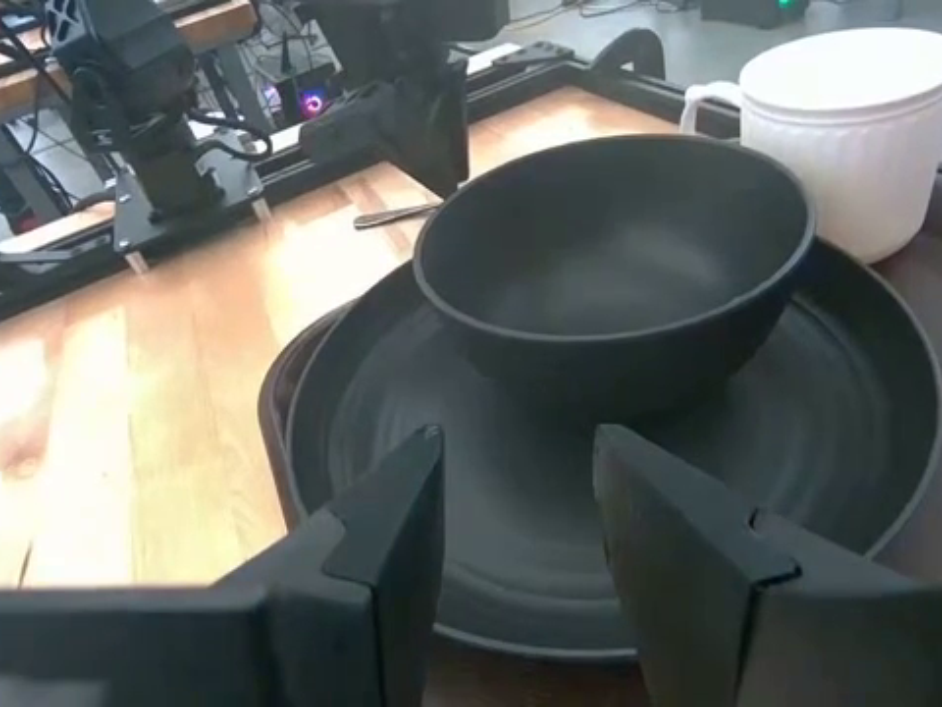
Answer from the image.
The forward offset of the black bowl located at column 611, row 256 from the gripper's fingertips along the approach axis is 20.0 centimetres.
The horizontal offset in the image from the tool tip to the black bowl is 5.4 centimetres to the right.
